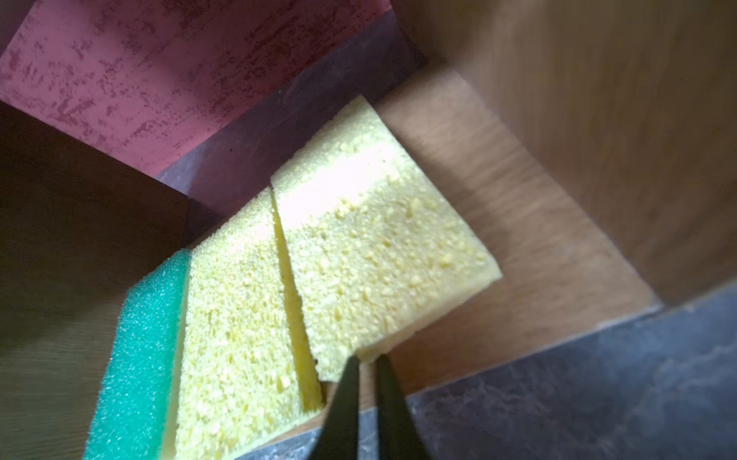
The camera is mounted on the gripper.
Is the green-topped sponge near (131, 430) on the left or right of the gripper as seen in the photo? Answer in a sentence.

To line up with the green-topped sponge near (131, 430), the gripper must shift left.

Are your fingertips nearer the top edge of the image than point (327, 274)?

No.

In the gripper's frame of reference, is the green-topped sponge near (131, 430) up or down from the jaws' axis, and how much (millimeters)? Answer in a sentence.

The up/down offset of the green-topped sponge near (131, 430) from the tool axis, in the gripper's frame, is 65 millimeters down.

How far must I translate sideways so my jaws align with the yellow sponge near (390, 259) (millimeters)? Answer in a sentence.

To line the gripper up with the yellow sponge near (390, 259), it needs to move 12 millimeters to the right.

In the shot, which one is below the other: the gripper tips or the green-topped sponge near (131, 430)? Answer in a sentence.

In the shot, the green-topped sponge near (131, 430) is below the gripper tips.

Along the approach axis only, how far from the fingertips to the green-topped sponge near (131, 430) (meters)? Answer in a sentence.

Ignoring sideways offset, the green-topped sponge near (131, 430) is ahead of the fingertips along the approach axis by 0.015 meters.

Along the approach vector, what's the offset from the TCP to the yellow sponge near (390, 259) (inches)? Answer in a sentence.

In the pointing direction, the distance still to close between the jaws and the yellow sponge near (390, 259) is 0.9 inches.

